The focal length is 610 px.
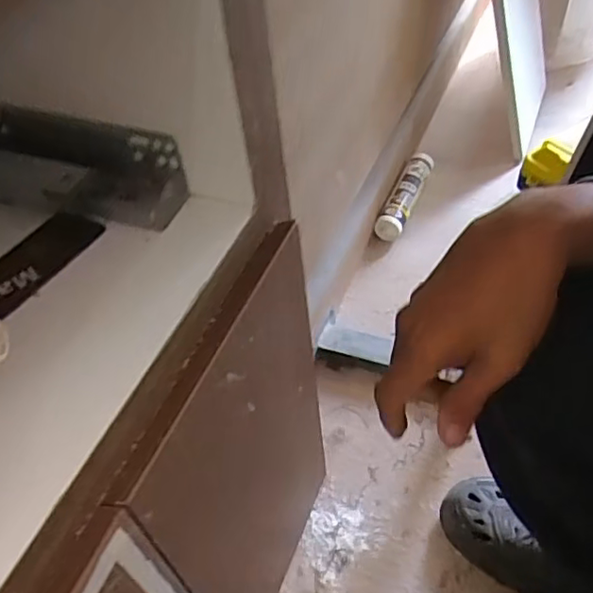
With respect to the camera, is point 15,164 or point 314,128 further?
point 314,128

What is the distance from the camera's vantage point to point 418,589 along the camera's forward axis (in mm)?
702

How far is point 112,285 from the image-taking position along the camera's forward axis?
1.300ft

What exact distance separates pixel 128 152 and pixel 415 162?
82.6 cm

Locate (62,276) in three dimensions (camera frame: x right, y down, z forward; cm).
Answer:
(-14.2, -1.1, 38.9)

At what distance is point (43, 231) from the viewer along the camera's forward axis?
0.41 m

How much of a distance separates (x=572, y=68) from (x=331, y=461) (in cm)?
105.6

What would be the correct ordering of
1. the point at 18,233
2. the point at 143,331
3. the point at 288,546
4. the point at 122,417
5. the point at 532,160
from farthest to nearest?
the point at 532,160 > the point at 288,546 > the point at 18,233 > the point at 143,331 > the point at 122,417

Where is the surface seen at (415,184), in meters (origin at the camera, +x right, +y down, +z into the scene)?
(0.222, -0.206, 1.140)

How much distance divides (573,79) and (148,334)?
1.30 m

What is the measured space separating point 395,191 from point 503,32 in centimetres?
49.6

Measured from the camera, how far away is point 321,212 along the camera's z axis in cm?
85.7

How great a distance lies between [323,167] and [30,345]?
1.678ft

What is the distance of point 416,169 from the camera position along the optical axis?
116.3 centimetres

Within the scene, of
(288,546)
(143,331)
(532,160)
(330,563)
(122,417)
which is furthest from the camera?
(532,160)

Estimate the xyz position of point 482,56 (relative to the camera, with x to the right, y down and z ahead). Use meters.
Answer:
(0.455, -0.582, 1.516)

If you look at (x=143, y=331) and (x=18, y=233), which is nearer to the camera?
(x=143, y=331)

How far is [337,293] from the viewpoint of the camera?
95.3 centimetres

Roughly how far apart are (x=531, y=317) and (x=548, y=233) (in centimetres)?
4.9

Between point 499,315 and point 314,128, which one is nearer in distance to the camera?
point 499,315

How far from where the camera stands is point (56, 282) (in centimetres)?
38.6

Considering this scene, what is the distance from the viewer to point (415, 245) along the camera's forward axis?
1.08m

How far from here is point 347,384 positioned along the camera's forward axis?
89.2 centimetres
